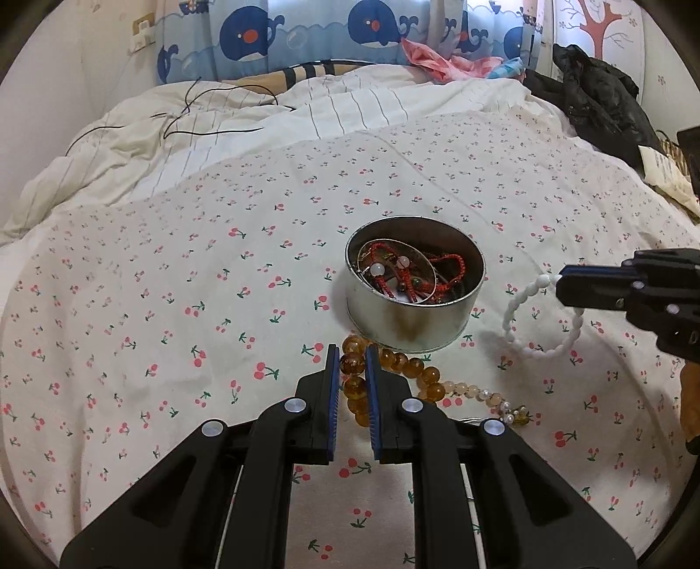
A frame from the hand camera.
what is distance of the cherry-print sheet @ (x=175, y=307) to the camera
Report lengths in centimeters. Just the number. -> 20.3
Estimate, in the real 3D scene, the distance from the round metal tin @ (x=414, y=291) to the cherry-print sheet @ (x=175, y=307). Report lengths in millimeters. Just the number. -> 203
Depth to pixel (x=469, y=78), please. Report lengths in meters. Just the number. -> 0.640
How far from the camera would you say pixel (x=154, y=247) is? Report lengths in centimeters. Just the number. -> 25.8
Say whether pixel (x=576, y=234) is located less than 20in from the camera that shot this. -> yes
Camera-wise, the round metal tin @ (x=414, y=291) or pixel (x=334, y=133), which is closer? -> round metal tin @ (x=414, y=291)
